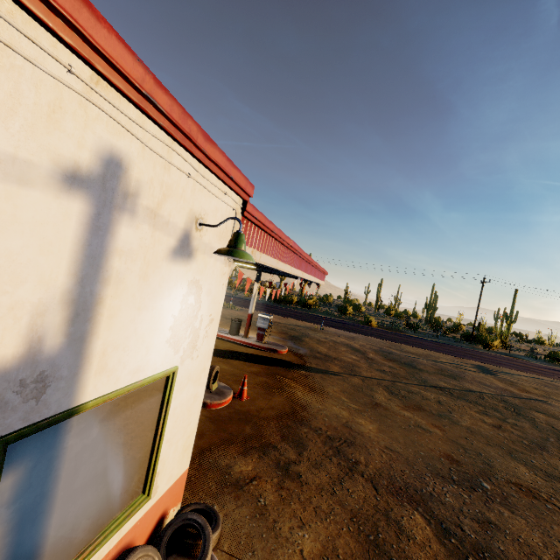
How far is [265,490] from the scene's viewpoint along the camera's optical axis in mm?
5008

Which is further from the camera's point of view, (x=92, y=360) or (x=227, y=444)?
(x=227, y=444)

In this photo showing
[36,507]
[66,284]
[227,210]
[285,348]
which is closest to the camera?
[66,284]

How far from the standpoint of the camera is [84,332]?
203cm

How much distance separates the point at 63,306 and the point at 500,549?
7436 millimetres

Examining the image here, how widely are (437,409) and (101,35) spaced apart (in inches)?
526

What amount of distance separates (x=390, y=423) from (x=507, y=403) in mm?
8194

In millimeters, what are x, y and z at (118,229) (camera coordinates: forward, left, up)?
(2133, 1230, 383)

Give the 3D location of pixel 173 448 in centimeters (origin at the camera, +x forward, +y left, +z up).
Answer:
(361, 137, -217)

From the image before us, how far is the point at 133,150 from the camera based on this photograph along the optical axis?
2.12 meters

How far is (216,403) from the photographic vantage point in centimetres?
756

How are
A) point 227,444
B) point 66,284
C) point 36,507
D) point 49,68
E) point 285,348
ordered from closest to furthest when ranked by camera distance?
point 49,68 < point 66,284 < point 36,507 < point 227,444 < point 285,348

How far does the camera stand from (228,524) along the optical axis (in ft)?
13.9

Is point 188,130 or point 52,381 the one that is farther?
point 188,130

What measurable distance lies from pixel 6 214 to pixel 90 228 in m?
0.48

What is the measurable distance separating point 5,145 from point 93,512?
3037mm

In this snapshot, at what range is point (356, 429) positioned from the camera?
807 cm

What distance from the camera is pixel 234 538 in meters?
4.05

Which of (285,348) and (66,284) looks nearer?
(66,284)

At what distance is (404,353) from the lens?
19.7 meters

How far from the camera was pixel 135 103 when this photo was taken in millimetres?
2004

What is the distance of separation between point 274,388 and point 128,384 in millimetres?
7914

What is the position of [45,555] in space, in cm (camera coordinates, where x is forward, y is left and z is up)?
(216, 181, -213)
